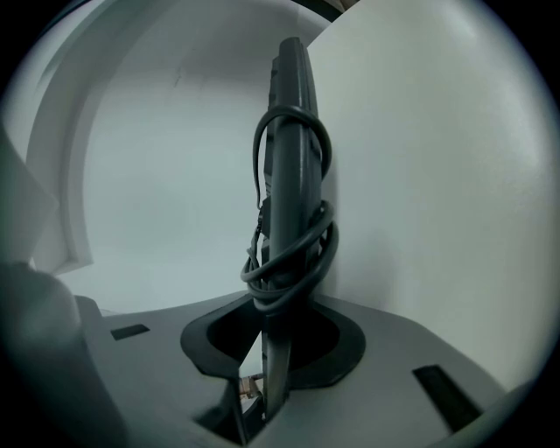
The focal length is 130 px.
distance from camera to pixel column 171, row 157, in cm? Approx. 27.3 cm
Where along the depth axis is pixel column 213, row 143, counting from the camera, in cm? Approx. 31.1 cm
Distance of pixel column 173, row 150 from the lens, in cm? Approx. 27.1 cm
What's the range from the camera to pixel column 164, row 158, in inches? Approx. 10.4 in
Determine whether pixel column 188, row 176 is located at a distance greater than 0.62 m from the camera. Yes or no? No
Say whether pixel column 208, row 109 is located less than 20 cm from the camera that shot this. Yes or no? No
